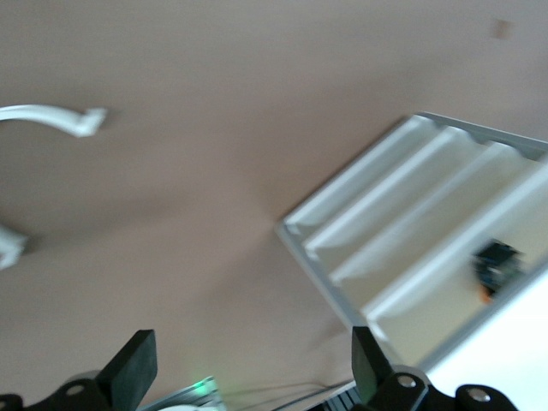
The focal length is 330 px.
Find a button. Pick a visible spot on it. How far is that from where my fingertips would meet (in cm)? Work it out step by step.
Where the fingertips would meet: at (255, 334), depth ≈ 16.4 cm
Button: at (497, 266), depth ≈ 30.9 cm
Ahead = object depth − fingertip depth = 30.9 − 16.4 = 14.5 cm
Right of the fingertips ≈ 21.7 cm
Down from the fingertips ≈ -0.8 cm
Distance = √(ahead² + right² + down²) = √(14.5² + 21.7² + (-0.8)²) = 26.1 cm
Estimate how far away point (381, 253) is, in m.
0.374
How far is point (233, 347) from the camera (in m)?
0.574
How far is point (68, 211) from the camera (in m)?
0.375
